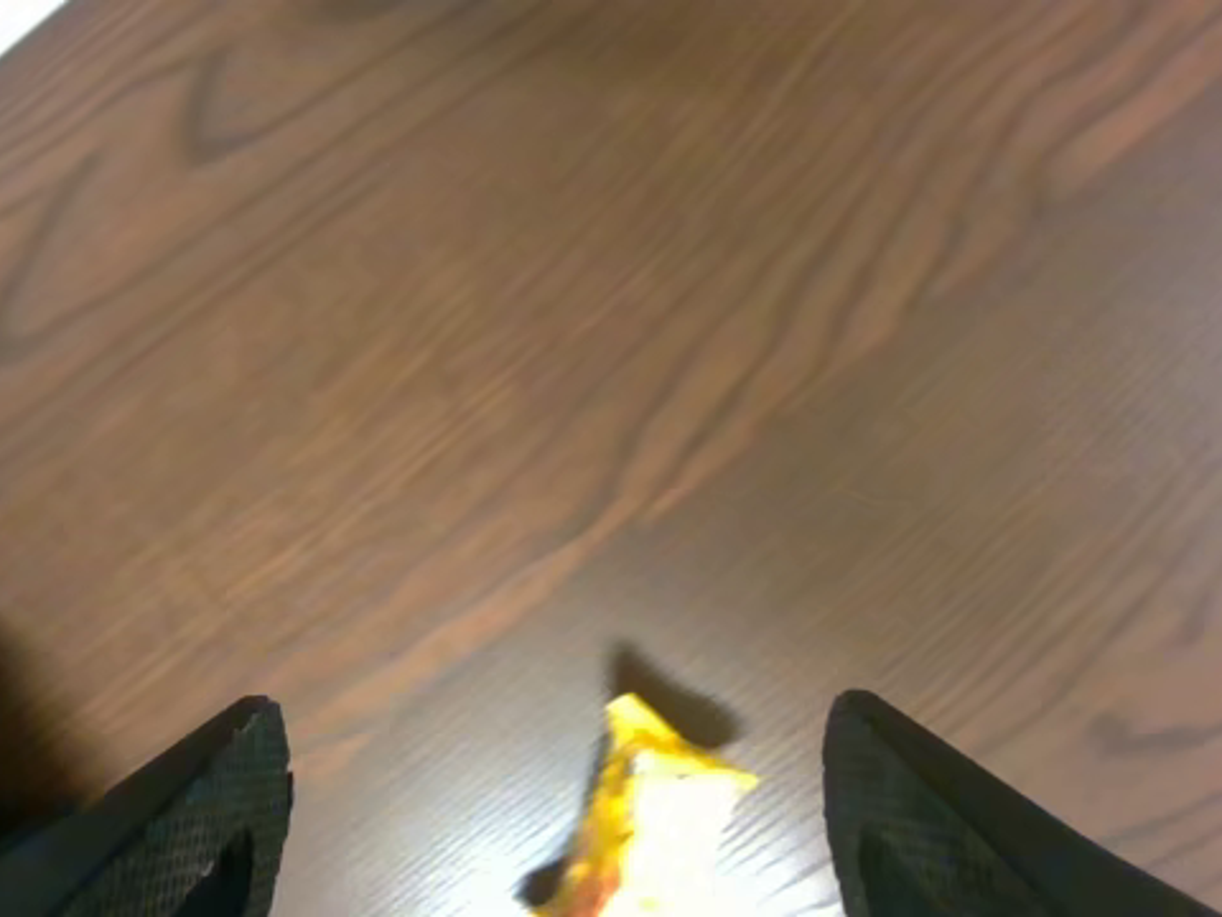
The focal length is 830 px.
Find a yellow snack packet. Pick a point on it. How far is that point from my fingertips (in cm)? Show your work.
Where the fingertips would meet: pixel (543, 758), depth: about 9.5 cm
Yellow snack packet: pixel (668, 790), depth: about 32.4 cm
Ahead = object depth - fingertip depth = 32.4 - 9.5 = 22.9 cm
Right of the fingertips: about 4.9 cm
Down from the fingertips: about 9.7 cm
Straight-line distance = sqrt(ahead^2 + right^2 + down^2) = sqrt(22.9^2 + 4.9^2 + 9.7^2) = 25.3 cm
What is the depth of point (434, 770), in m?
0.360
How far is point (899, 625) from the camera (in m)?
0.349
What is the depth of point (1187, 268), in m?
0.345
